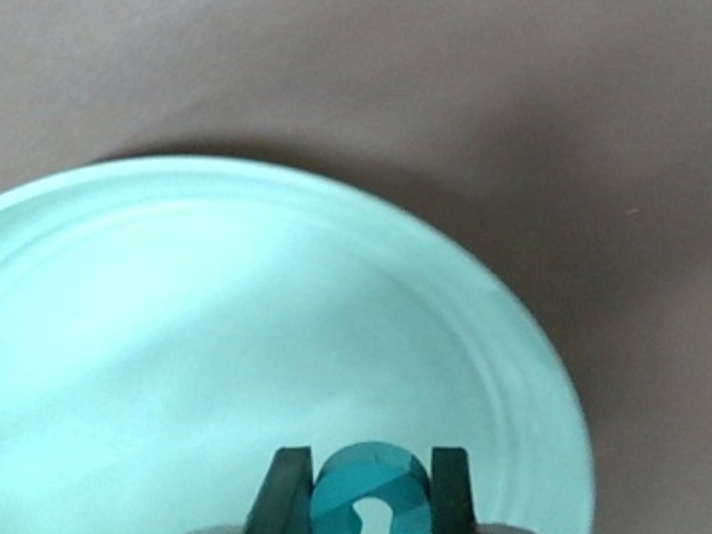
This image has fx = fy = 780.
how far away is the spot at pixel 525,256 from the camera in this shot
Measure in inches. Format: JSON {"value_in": 8.1}
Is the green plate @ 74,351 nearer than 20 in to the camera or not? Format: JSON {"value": true}
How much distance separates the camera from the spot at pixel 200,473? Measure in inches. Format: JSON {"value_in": 8.9}
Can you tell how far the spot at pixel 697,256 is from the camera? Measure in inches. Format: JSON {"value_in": 8.1}
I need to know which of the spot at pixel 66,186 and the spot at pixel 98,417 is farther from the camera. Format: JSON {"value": "spot at pixel 98,417"}
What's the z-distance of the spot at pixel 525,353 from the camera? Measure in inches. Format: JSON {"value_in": 7.5}
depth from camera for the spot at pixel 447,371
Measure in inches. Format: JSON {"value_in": 8.1}
